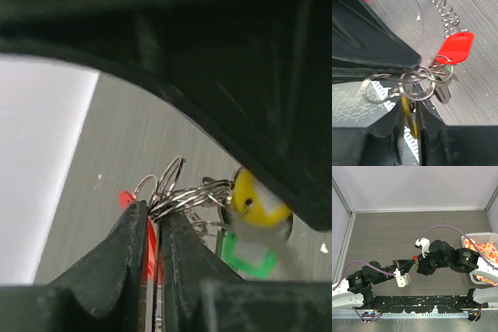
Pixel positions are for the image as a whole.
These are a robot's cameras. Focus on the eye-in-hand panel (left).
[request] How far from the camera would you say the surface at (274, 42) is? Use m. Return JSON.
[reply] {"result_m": 0.120}
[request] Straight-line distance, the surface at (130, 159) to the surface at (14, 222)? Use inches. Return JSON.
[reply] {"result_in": 9.6}
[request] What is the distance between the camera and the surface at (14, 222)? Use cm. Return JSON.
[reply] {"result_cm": 79.2}
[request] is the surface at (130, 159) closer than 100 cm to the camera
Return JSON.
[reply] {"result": true}
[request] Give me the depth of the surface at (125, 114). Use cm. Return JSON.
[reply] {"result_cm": 78.6}
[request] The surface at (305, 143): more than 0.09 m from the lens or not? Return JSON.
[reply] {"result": true}
